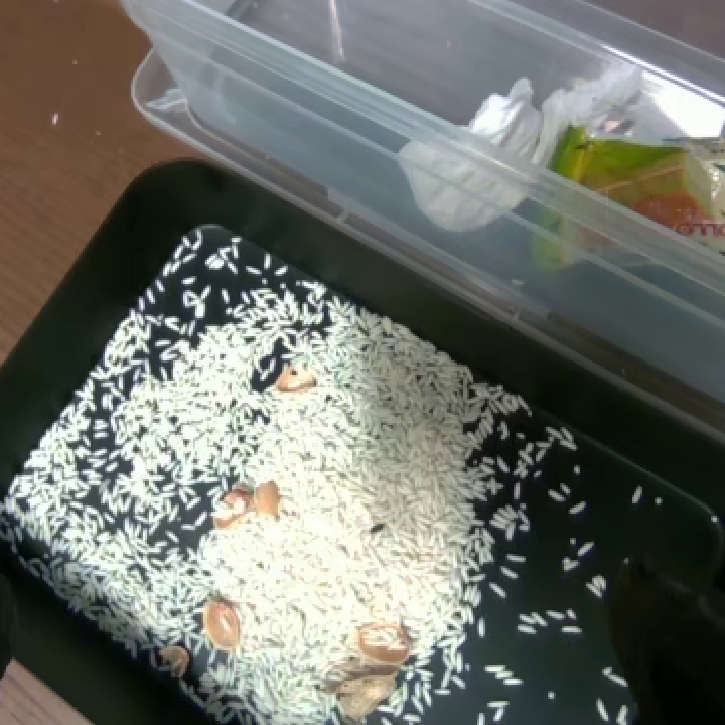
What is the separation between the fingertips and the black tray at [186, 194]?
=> Around 21.2 cm to the black tray at [186, 194].
